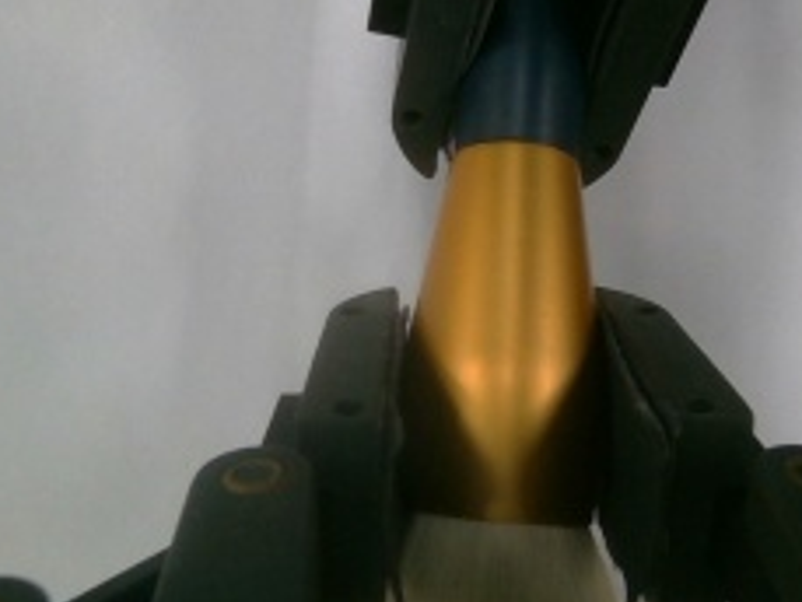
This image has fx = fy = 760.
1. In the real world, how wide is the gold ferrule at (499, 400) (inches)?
0.8
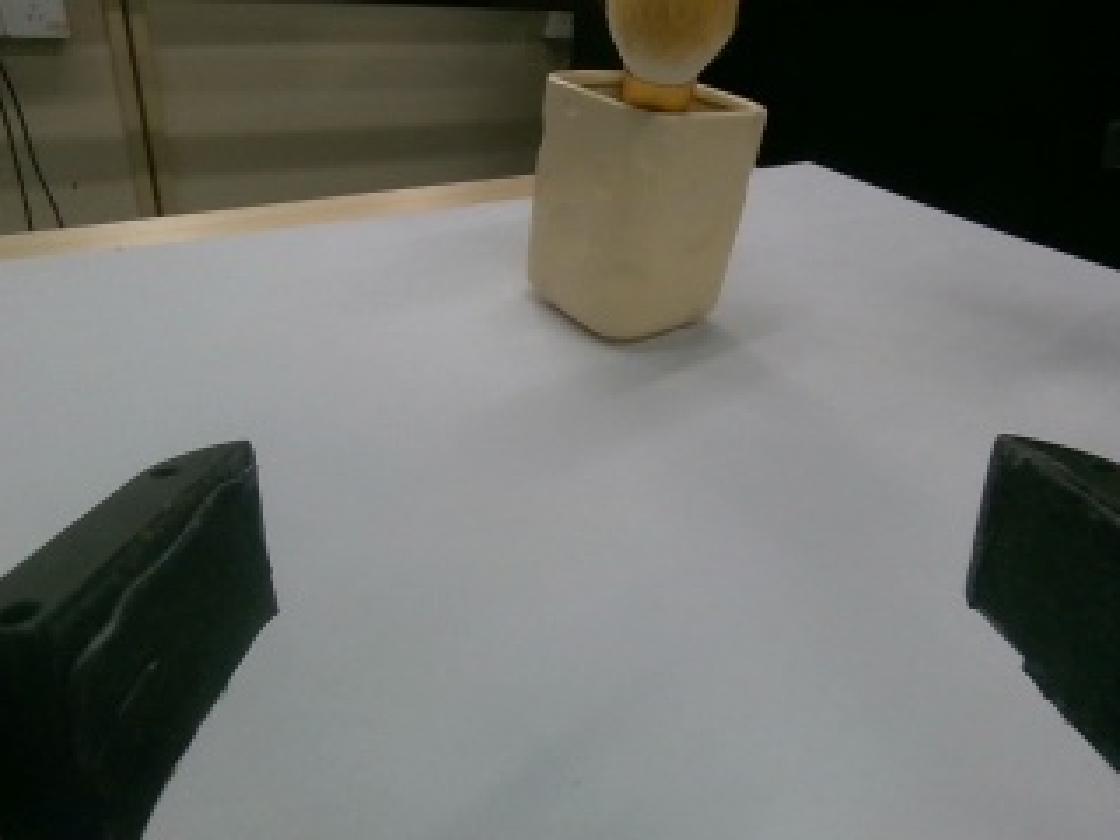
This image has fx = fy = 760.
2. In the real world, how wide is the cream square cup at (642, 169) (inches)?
3.8
